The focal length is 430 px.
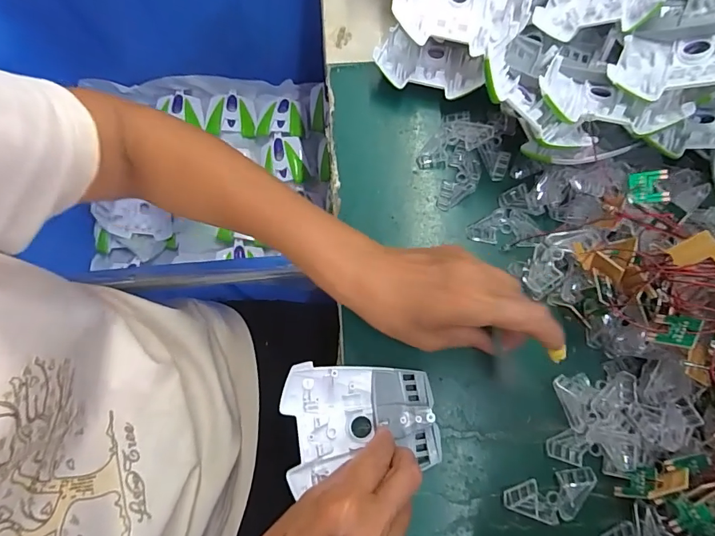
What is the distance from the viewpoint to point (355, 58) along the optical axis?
418 mm

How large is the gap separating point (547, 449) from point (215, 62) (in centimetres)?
79.6

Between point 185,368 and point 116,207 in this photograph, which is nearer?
point 185,368

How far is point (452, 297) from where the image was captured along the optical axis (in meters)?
0.265

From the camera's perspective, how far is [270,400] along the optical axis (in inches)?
18.37

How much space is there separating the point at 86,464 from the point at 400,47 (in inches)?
16.73

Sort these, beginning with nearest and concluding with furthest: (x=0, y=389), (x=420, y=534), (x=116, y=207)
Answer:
(x=0, y=389) < (x=420, y=534) < (x=116, y=207)

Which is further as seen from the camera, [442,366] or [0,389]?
[442,366]

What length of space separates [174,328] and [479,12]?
1.317 feet

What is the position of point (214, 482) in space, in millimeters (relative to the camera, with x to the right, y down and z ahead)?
(-126, 190, 387)

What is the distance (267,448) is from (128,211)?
54.2cm

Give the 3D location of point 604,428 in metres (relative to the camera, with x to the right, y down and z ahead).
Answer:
(0.178, 0.115, 0.300)

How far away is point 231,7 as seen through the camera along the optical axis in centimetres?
69.2

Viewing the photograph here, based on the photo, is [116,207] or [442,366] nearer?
[442,366]

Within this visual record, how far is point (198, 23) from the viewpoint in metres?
0.715

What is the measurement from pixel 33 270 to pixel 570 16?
17.88 inches

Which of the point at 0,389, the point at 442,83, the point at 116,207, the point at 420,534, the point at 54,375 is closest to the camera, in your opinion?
the point at 0,389

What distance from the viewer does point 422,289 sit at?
0.273m

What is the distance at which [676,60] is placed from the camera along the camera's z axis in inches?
11.91

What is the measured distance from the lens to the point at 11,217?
0.281 m

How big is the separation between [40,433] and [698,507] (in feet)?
1.337

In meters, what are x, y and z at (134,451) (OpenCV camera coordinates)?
(-0.171, 0.141, 0.339)

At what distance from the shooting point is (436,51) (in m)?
0.408
